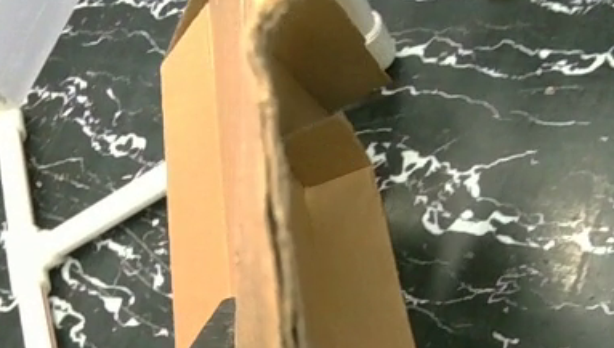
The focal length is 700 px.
Input: So how far away from us is pixel <537, 87> in this picture? Use centimetres.
Output: 52
Input: So how far away from us is pixel <390, 231> in this picture? Use centimetres.
Output: 51
Input: So how far away from us is pixel <550, 234> in this picture? Use centimetres.
Output: 46
Input: So how far away from us is pixel <589, 323> in this picture? Use centimetres.
Output: 43
Input: So how far away from us is pixel <407, 122> in this picture? Use centimetres.
Output: 55
